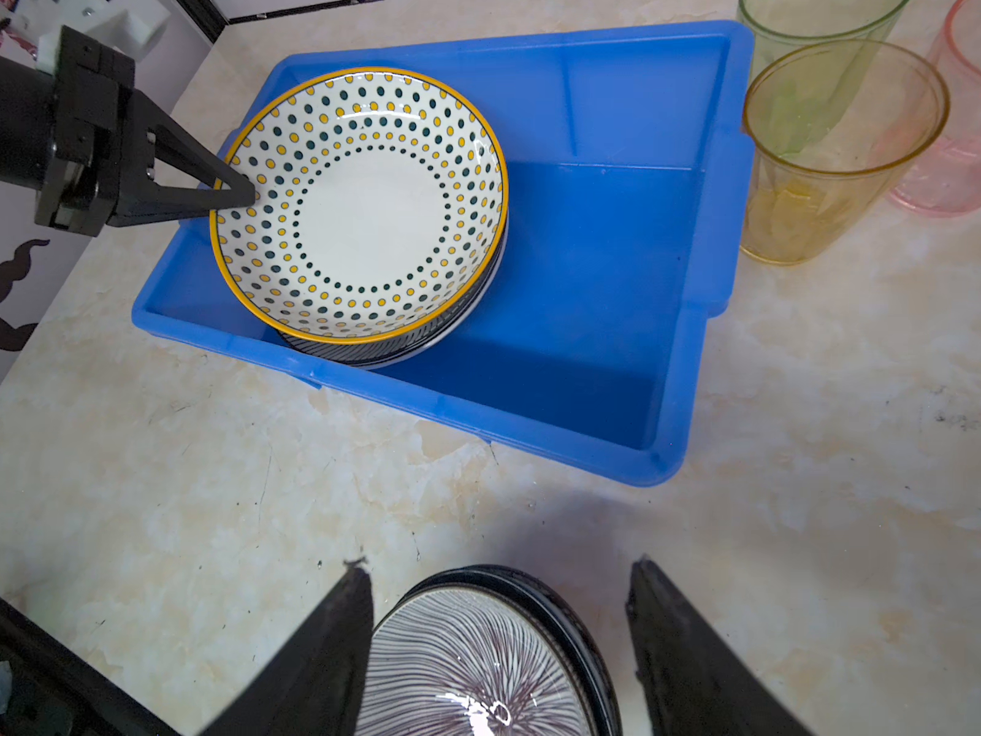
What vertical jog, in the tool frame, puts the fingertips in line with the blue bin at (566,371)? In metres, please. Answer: down: 0.052 metres
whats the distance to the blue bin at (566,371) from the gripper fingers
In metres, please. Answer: ~0.196 metres
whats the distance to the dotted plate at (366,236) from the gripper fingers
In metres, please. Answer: ~0.271 metres
